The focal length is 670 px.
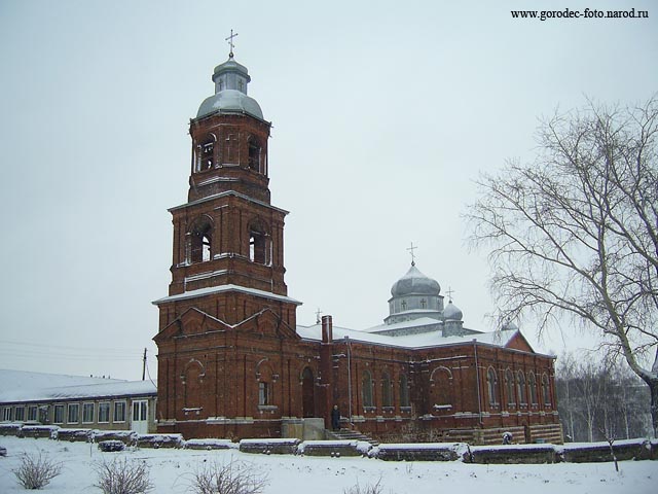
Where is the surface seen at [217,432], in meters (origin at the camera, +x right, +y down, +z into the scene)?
(-5.25, 8.74, 31.73)

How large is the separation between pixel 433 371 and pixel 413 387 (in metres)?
1.80

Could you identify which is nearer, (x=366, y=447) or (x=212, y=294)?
(x=366, y=447)

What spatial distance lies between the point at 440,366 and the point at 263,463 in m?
26.9

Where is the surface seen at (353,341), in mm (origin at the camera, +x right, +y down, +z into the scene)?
(1477, 5749, 41188)

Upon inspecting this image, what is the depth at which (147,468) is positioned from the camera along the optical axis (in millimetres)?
18797

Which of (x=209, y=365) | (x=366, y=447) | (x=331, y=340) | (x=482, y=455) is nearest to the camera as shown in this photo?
(x=482, y=455)

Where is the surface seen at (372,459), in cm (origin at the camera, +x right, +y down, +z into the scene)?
(148, 718, 2278)

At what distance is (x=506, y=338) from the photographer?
5050 centimetres

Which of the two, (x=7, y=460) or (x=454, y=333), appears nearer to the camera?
(x=7, y=460)

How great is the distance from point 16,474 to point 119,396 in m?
30.1

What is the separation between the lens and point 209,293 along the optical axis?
111 ft

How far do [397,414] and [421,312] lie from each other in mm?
12905

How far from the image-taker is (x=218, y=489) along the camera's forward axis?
39.5 ft

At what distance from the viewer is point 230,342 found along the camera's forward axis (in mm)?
32781

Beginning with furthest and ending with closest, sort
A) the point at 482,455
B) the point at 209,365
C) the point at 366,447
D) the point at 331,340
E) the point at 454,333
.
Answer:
the point at 454,333 > the point at 331,340 > the point at 209,365 > the point at 366,447 > the point at 482,455

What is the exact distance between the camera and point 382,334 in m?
54.7

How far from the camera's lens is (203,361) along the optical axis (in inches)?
1319

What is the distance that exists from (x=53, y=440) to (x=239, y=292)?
12.1m

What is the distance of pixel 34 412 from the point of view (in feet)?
168

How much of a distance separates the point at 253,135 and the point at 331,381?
590 inches

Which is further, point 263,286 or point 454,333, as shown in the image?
point 454,333

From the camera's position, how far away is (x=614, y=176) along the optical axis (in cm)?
1916
